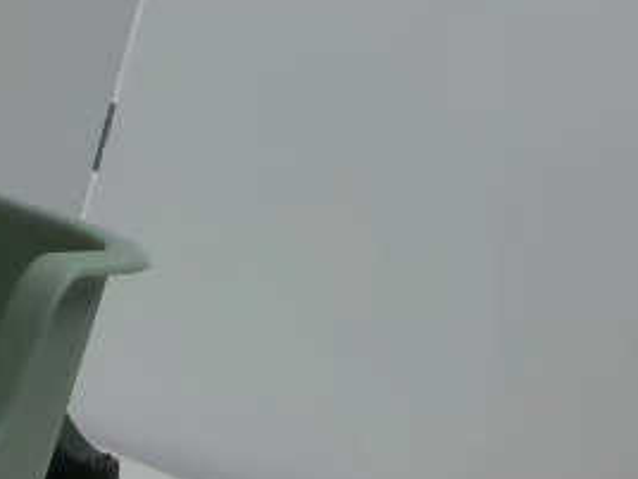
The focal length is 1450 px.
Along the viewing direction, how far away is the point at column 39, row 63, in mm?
872 mm

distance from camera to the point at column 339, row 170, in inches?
33.8 in

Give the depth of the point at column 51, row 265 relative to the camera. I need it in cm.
26.4 cm

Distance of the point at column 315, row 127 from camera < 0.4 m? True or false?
false

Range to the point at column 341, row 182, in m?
0.858 m

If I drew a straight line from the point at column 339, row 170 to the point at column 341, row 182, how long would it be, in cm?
0.7 cm

